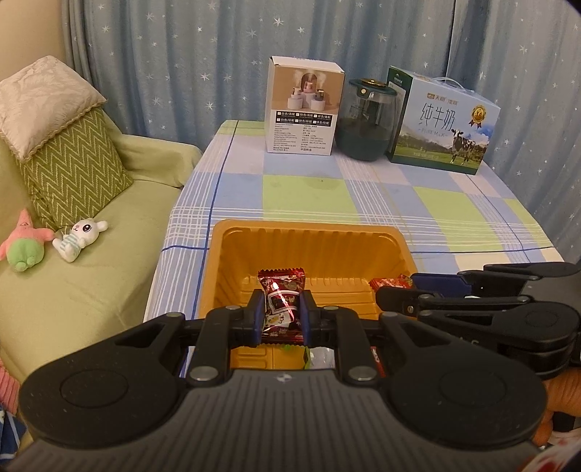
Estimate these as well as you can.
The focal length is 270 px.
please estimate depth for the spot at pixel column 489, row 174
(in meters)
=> 0.607 m.
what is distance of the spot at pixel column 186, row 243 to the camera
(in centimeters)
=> 34.5 cm.
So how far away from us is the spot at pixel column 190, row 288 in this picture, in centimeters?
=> 29.8 cm.
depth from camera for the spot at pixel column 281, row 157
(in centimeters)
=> 52.9 cm.
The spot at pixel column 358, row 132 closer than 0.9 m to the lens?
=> Yes.
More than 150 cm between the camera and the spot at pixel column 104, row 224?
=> No.
